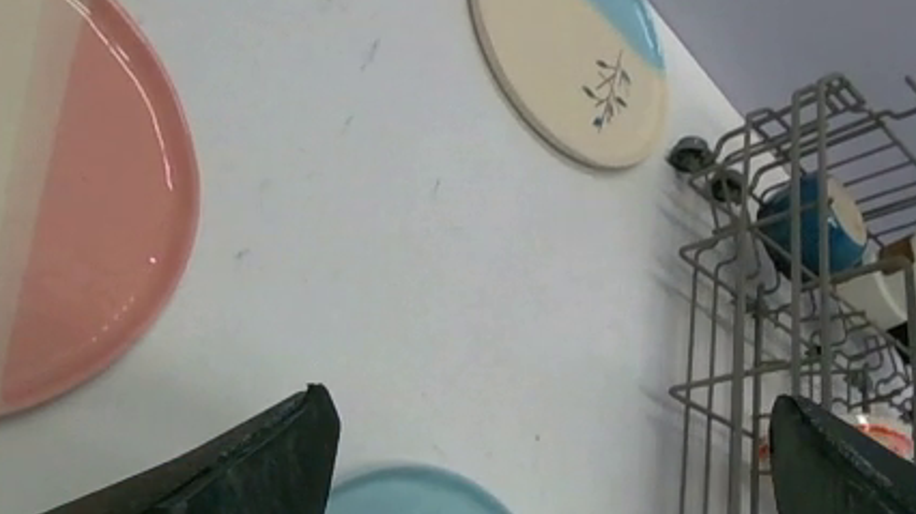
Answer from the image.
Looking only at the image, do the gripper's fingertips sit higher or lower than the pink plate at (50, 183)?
lower
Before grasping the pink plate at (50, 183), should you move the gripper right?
no
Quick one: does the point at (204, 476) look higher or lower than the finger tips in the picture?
lower
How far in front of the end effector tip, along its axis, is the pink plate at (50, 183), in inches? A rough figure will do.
about 7 inches
